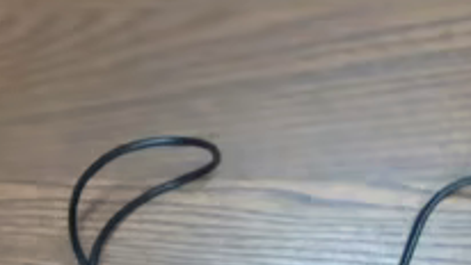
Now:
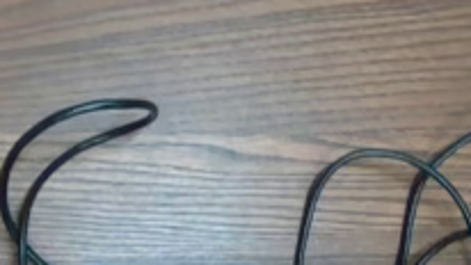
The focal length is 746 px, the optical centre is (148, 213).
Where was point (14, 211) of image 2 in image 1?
[87, 248]
